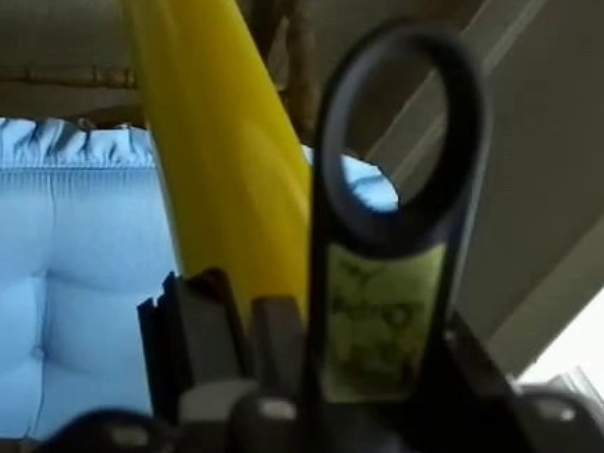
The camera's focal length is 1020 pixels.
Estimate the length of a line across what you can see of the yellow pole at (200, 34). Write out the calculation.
True span ≈ 6.0 cm
Edges: (131, 51), (245, 24)
Span in pixels = √((245 - 131)² + (51 - 24)²) = 117 px
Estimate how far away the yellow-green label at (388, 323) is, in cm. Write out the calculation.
True span ≈ 1.5 cm
Edges: (326, 320), (432, 326)
Span in pixels = √((432 - 326)² + (326 - 320)²) = 106 px
Distance = focal length · true span / span in pixels = 1020 · 1.5 / 106 = 14.4 cm
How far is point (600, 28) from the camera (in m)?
1.15
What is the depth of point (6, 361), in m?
1.00
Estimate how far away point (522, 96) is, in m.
1.23
